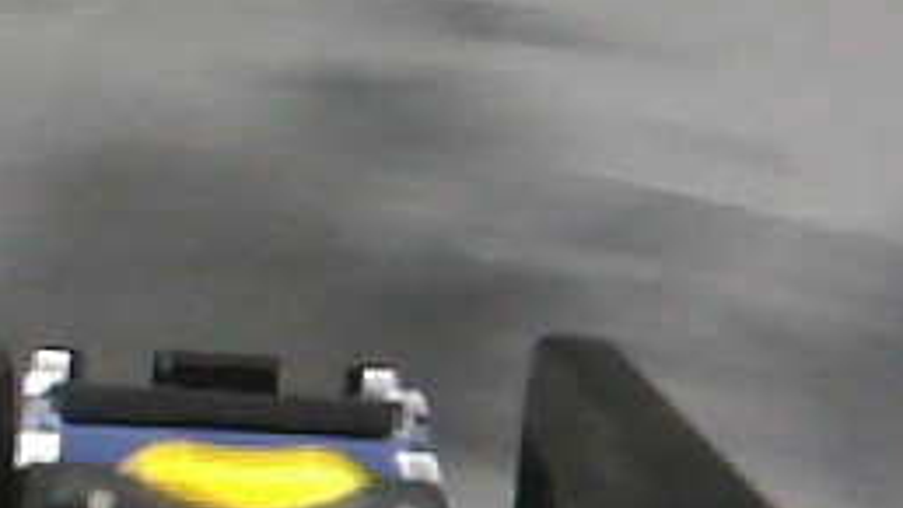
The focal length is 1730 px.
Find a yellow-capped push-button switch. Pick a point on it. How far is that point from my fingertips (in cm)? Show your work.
Where the fingertips would meet: at (269, 476), depth ≈ 12.0 cm
Yellow-capped push-button switch: at (204, 474), depth ≈ 10.7 cm
Ahead = object depth − fingertip depth = 10.7 − 12.0 = -1.3 cm
Right of the fingertips ≈ -0.4 cm
Down from the fingertips ≈ -0.4 cm
Total distance = √(ahead² + right² + down²) = √((-1.3)² + (-0.4)² + (-0.4)²) = 1.4 cm
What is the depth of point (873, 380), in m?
0.238
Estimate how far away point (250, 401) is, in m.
0.116
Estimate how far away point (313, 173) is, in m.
0.243
